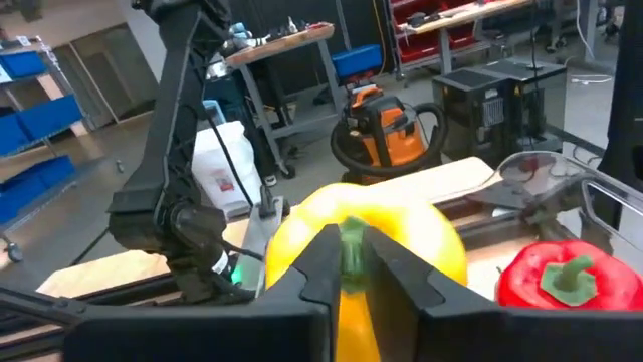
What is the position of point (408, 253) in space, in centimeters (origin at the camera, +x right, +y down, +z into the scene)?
(2.1, 1.8, 8.3)

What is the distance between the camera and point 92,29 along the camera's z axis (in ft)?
14.790

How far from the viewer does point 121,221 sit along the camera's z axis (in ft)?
1.038

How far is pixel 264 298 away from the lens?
6.1 cm

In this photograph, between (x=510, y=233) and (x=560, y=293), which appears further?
(x=510, y=233)

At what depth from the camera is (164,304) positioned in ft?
1.287

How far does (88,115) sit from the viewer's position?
4.700 meters

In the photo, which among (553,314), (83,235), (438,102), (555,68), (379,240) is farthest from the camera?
(83,235)

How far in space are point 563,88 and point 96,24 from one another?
551.5 cm

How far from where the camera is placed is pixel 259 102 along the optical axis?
240.8 centimetres

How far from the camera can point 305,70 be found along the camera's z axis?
9.455 feet

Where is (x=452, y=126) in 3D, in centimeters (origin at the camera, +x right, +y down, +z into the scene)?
(79.7, -35.0, 204.3)

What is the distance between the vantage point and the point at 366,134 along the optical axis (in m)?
1.963

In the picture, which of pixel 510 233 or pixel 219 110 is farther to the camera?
pixel 219 110

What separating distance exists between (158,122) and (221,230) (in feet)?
0.457

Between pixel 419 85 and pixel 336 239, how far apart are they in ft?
11.276

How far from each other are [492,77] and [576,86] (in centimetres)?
127.0

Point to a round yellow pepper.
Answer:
[417, 227]
